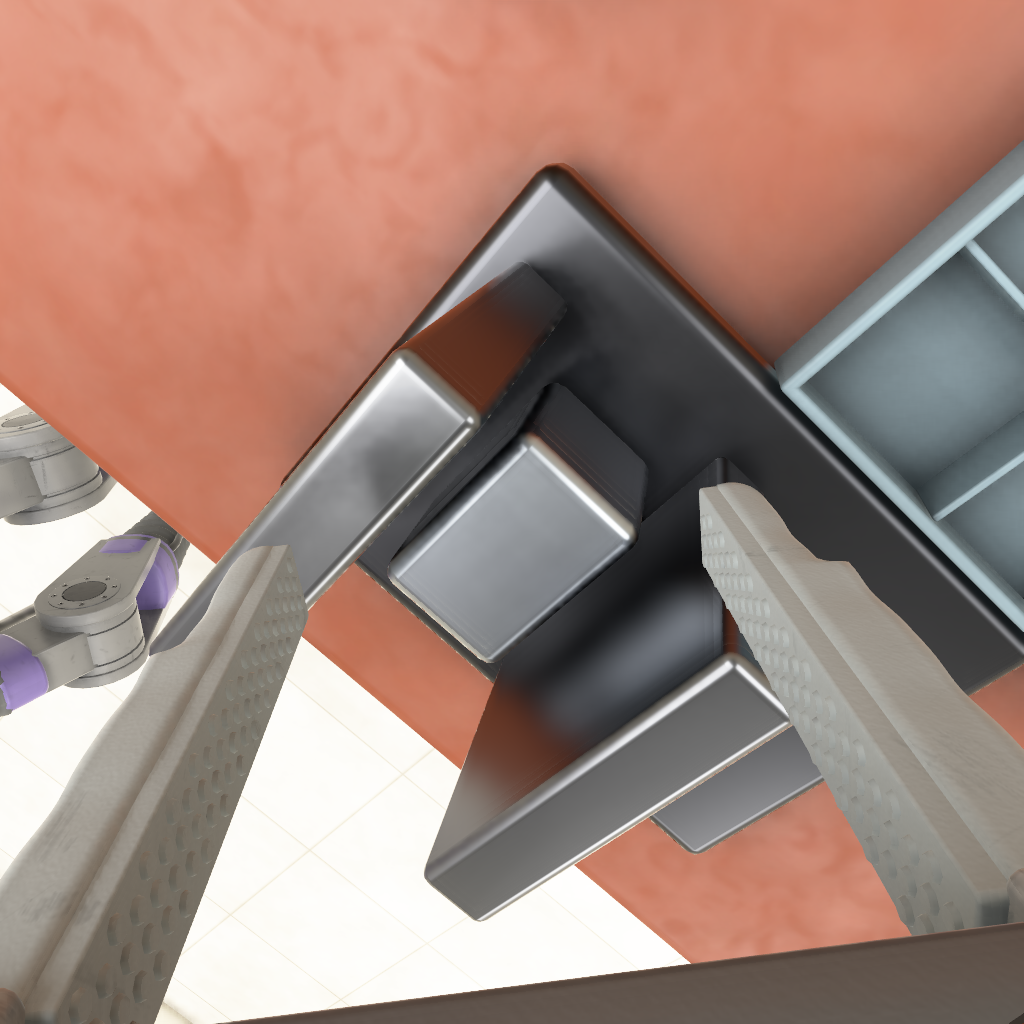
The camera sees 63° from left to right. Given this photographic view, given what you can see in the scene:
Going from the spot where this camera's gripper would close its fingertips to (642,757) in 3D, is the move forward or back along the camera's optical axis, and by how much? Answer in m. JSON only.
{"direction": "forward", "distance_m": 0.036}

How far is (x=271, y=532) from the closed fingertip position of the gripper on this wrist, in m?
0.06

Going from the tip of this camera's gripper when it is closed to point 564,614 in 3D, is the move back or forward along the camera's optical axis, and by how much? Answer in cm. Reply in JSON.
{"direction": "forward", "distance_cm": 14.4}

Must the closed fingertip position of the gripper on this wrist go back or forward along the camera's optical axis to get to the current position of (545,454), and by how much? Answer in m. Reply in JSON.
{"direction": "forward", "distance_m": 0.084}

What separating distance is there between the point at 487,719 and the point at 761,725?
0.12m

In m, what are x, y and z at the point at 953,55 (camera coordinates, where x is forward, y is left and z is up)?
(0.264, -0.140, 0.145)

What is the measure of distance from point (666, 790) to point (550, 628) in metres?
0.11

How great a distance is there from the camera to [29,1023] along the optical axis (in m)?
0.07

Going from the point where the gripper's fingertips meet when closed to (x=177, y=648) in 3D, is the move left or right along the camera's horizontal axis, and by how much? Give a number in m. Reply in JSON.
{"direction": "left", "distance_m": 0.050}

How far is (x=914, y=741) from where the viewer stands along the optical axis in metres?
0.09

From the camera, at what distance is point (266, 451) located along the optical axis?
0.38m

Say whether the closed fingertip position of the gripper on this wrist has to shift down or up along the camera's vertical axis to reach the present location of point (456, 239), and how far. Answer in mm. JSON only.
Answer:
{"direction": "up", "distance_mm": 113}

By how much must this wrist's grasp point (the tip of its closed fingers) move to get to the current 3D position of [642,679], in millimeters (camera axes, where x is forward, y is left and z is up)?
(47, -36, -35)

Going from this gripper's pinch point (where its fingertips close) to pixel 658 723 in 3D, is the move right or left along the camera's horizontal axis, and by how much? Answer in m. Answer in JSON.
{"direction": "right", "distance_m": 0.038}

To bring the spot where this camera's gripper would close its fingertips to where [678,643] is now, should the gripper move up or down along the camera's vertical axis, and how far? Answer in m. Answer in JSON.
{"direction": "down", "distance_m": 0.026}

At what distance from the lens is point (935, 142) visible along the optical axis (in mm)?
275

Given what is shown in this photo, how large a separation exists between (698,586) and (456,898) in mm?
113

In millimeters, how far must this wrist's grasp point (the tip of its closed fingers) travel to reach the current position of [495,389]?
45

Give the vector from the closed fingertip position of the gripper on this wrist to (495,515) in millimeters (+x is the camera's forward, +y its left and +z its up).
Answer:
(94, 3, 7)

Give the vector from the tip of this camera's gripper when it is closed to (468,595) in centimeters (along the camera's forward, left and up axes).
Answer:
(10.9, 1.2, -1.9)
